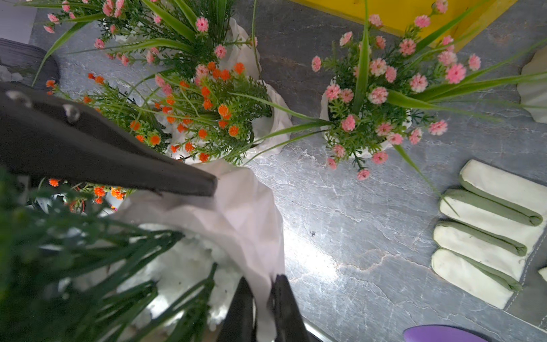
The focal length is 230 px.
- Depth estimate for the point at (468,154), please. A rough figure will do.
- 0.28 m
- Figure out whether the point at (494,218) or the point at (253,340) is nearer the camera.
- the point at (253,340)
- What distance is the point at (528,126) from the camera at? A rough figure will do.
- 0.26 m
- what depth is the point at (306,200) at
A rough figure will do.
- 0.32 m
